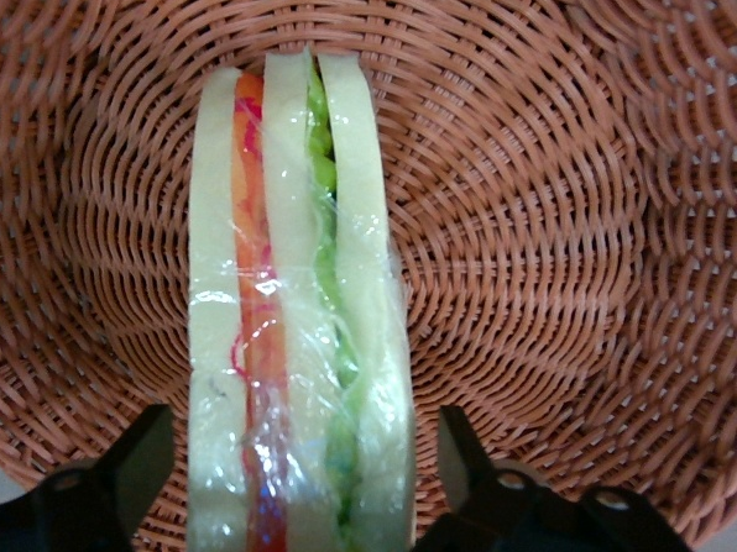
| camera range to the sandwich at (301, 450) | 0.103 m. |
| fingertip-to-round reddish-brown wicker basket at (557, 94) lateral offset | Right by 0.077 m. |
| Up/down to aim the fingers at the round reddish-brown wicker basket at (557, 94) (camera frame) | Up. |
